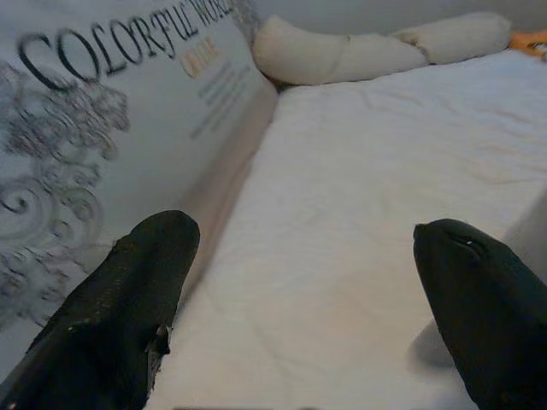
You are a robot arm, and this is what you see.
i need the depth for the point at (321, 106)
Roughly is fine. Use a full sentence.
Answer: Measured from the camera, the point at (321, 106) is 89 centimeters away.
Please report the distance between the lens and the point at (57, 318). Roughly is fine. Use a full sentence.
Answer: Relative to the camera, the point at (57, 318) sits at a depth of 6 centimeters.
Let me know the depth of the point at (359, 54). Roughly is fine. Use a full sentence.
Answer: In this image, the depth of the point at (359, 54) is roughly 101 centimeters.
